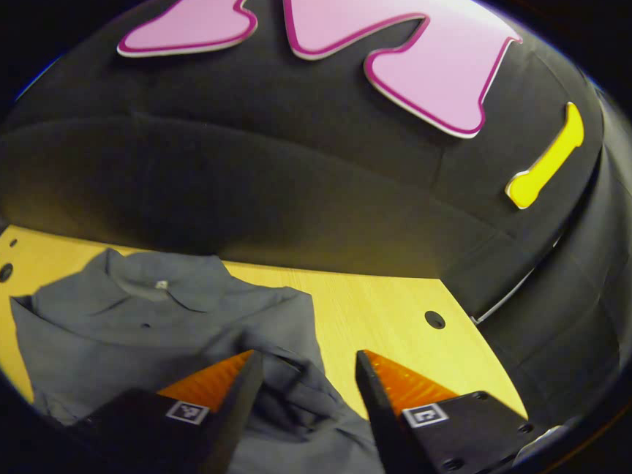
<question>Say the depth of pixel (307, 304). Give it in cm. Roughly is fine.</question>
<answer>32</answer>
<question>What's the range from the camera to pixel (468, 251) in cm? Roughly is fine.</question>
<answer>40</answer>
<question>If you measured straight from pixel (388, 181) to pixel (307, 304) with a ruler, what would you get in cm? Roughly is fine.</question>
<answer>21</answer>
<question>For this image, determine the depth of pixel (311, 125). Give it in cm. Roughly is fine.</question>
<answer>19</answer>
<question>Work out whether pixel (425, 393) or pixel (319, 306) is the more distant one.</question>
<answer>pixel (319, 306)</answer>
<question>So how far away from us is pixel (388, 181) in this picture in cm? Roughly is fine.</question>
<answer>25</answer>
<question>Would you say pixel (175, 292) sits under 40 cm away from the camera? Write 1 for yes and 0 for no.</question>
<answer>1</answer>
<question>distance pixel (468, 251) and pixel (425, 393)
Give it in cm. Roughly is fine.</question>
<answer>43</answer>
